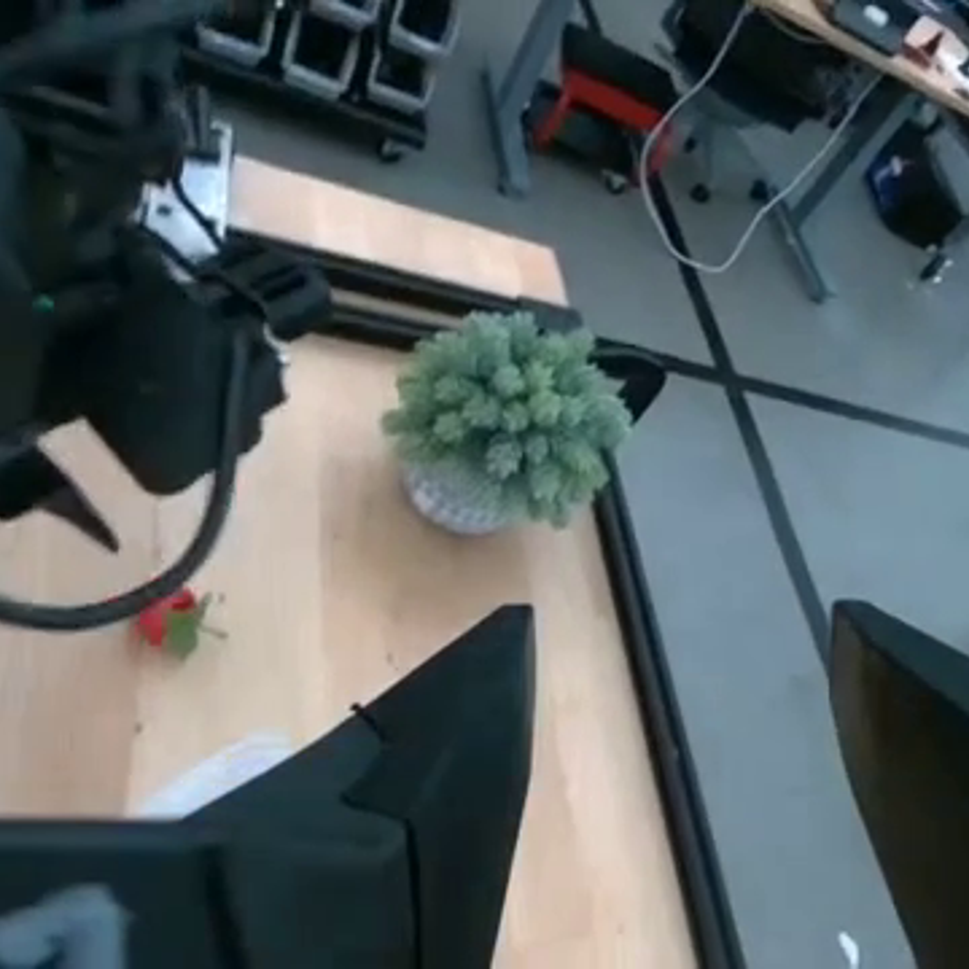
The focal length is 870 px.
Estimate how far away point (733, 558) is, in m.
2.058
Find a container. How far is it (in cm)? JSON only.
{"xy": [318, 55], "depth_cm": 215.0}
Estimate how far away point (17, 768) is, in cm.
39.5
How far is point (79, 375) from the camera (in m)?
0.281
